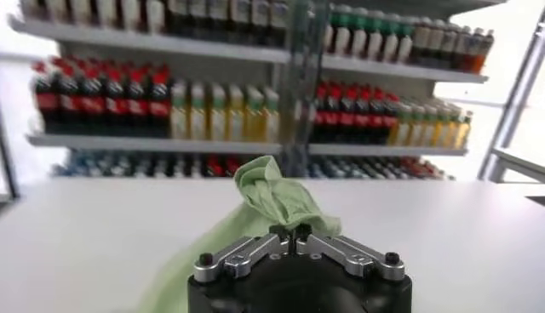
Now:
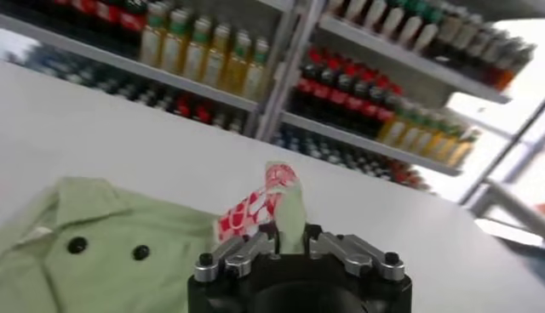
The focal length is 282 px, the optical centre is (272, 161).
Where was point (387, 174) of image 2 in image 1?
[405, 171]
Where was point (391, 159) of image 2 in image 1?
[403, 157]
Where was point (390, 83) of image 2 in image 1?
[385, 93]
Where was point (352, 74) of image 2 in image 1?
[353, 96]
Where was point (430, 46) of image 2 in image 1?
[411, 55]
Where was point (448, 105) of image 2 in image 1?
[434, 95]
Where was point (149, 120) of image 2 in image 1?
[235, 191]
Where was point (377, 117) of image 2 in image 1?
[385, 126]
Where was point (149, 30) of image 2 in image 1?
[175, 110]
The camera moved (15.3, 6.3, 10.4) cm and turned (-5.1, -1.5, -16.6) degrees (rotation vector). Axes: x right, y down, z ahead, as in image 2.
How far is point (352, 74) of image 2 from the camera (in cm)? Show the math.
Match in image 1: (353, 96)
Lens distortion: small
With the camera's turn undone = (353, 96) rotated by (5.1, 1.5, 16.6) degrees = (382, 97)
Parallax in x = 382 - 352 = 30 px
Pixels from centre = 382 - 272 = 110 px
Depth = (focal length · move right - pixels from centre · move ahead) / parallax = (282 · 15.3 - 110 · 10.4) / 30 = (4314.6 - 1144) / 30 = 3170.6 / 30 = 105.7 cm
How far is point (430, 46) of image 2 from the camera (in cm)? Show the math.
Match in image 1: (411, 55)
Lens distortion: small
With the camera's turn undone = (411, 55) rotated by (5.1, 1.5, 16.6) degrees = (454, 72)
Parallax in y = 72 - 46 = 26 px
Pixels from centre = 72 - 161 = -89 px
Depth = (focal length · move down - pixels from centre · move ahead) / parallax = (282 · 6.3 - (-89) · 10.4) / 26 = (1776.6 - (-925.6)) / 26 = 2702.2 / 26 = 103.9 cm
